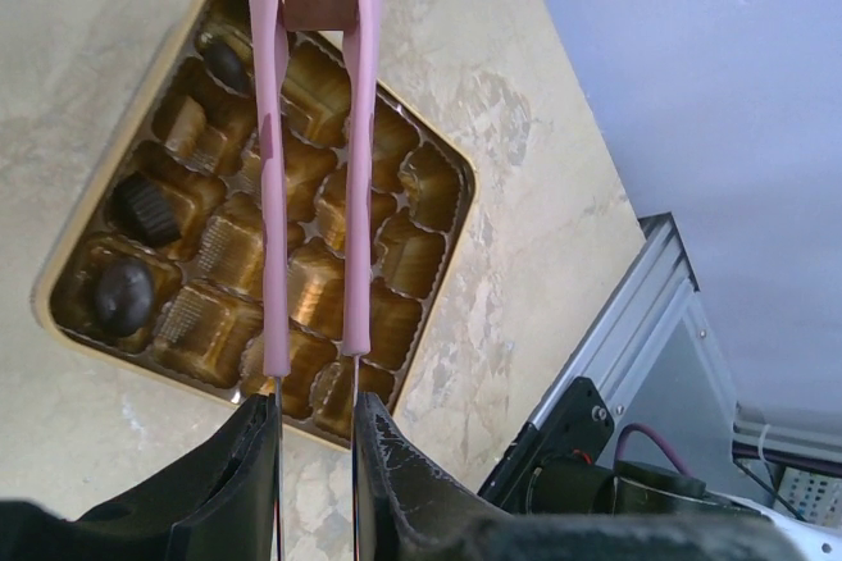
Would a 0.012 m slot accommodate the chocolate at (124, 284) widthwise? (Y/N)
N
